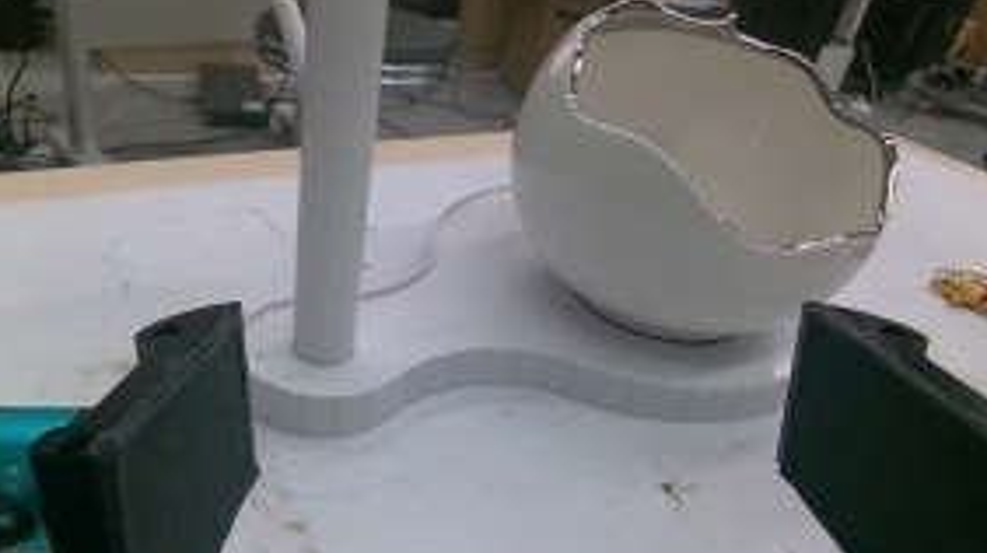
(1) Looking at this image, is the white post @ 337,134 placed to the right or the left of the white broken-egg bowl @ 656,222?
Solution: left
(2) Fingers open to 20 cm. Is the white broken-egg bowl @ 656,222 narrow enough for them? (yes/no)
Solution: yes
(3) To get to the white broken-egg bowl @ 656,222, does the white post @ 337,134 need to travel up or down in the frame?
Solution: down
